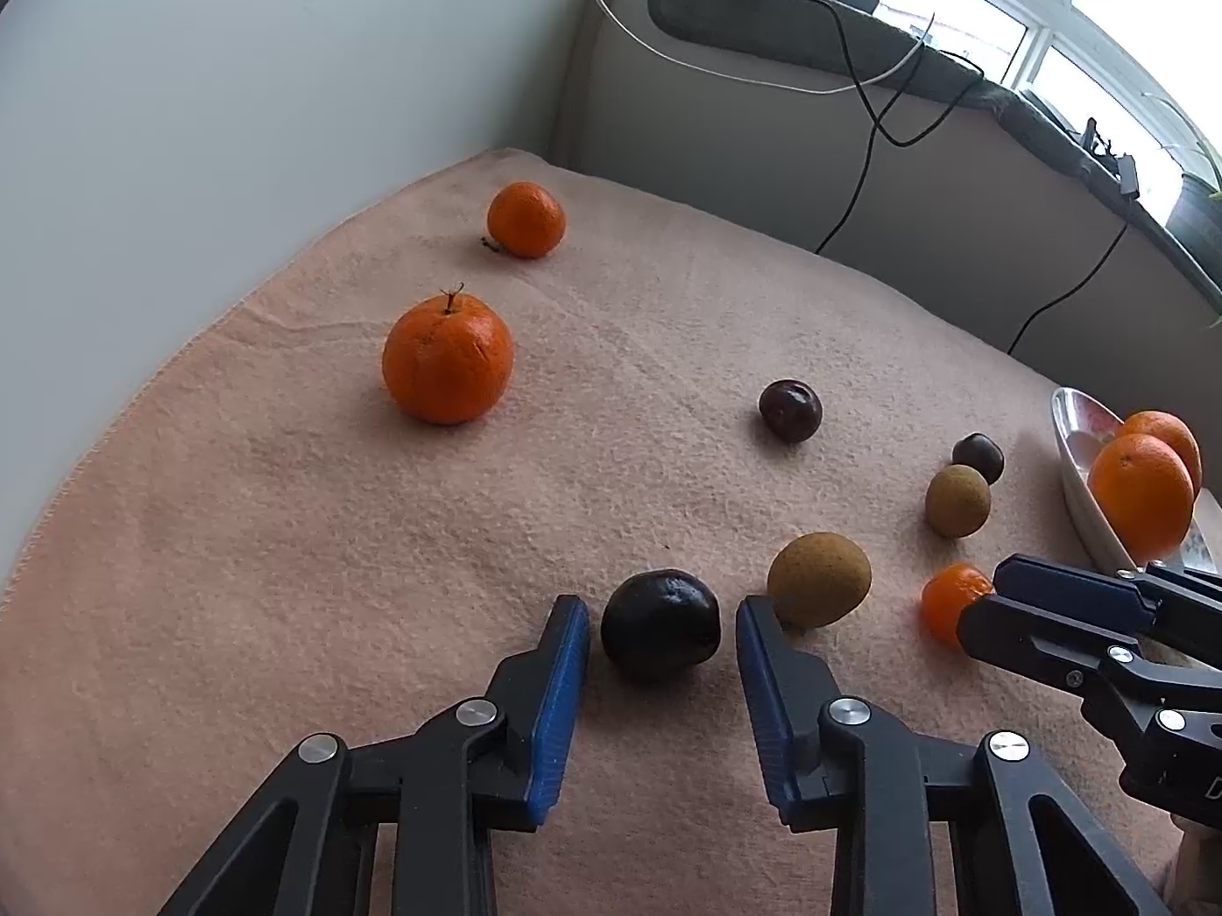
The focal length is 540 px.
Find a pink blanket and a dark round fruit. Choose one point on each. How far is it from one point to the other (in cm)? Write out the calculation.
Pink blanket: pixel (271, 560), depth ≈ 10.6 cm
Dark round fruit: pixel (661, 626), depth ≈ 10.8 cm
Gap in the image plane ≈ 9.6 cm
Depth gap = 10.8 - 10.6 = 0.2 cm
Total distance = sqrt(gap in the image plane^2 + depth gap^2) = sqrt(9.6^2 + 0.2^2) = 9.6 cm
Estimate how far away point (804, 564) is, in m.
0.13
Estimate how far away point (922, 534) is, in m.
0.18
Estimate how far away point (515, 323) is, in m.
0.19
